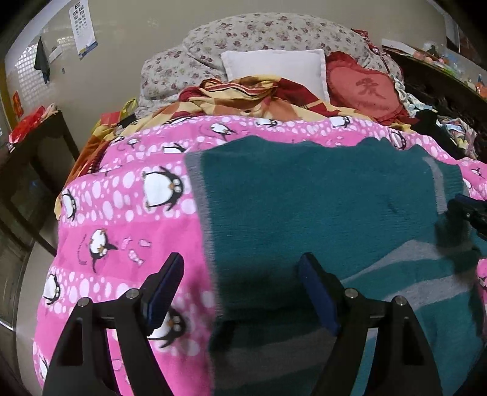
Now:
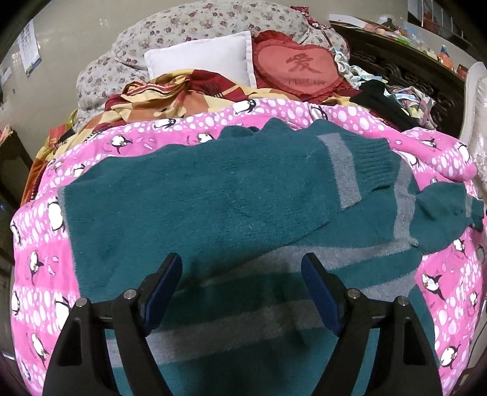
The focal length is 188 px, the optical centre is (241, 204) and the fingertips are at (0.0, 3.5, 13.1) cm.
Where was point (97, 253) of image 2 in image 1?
[250, 239]
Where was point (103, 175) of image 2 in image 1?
[255, 152]
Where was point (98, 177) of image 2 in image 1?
[248, 153]
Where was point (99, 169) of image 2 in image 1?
[245, 145]
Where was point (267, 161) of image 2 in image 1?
[403, 171]
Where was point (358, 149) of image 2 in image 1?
[445, 171]
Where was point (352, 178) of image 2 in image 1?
[443, 192]
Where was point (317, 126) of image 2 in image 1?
[416, 149]
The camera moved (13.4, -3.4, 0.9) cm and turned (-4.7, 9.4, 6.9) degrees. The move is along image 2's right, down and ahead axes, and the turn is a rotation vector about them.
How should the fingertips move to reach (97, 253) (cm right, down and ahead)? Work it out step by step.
Same point in image 1: (250, 239)
Lens distortion: too large to triangulate
Depth ≈ 14.7 cm
Right of the camera ≈ -15.0 cm
Down from the camera ≈ 5.0 cm
Offset = (right, down, depth) - fingertips = (-15.0, 5.0, 14.7) - (0.0, 3.5, 13.1) = (-15.0, 1.5, 1.6) cm
Would the fingertips close on that exact spot? no
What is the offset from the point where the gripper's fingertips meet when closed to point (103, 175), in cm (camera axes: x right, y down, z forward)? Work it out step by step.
Same point in image 1: (255, 152)
Lens distortion: too large to triangulate
Depth ≈ 17.0 cm
Right of the camera ≈ -15.9 cm
Down from the camera ≈ -3.3 cm
Offset = (right, down, depth) - fingertips = (-15.9, -3.3, 17.0) - (0.0, 3.5, 13.1) = (-15.9, -6.8, 3.9) cm
Would the fingertips close on that exact spot? no
